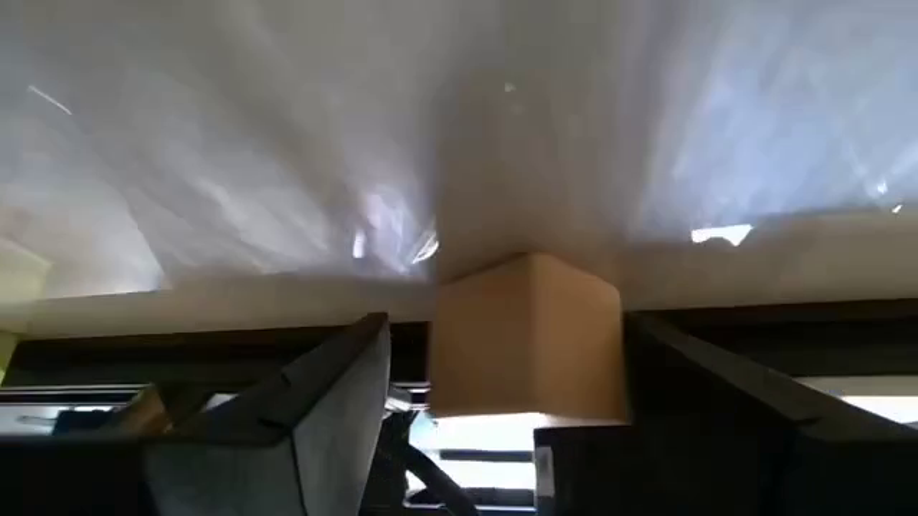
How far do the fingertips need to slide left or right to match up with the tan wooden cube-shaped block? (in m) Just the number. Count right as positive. +0.002
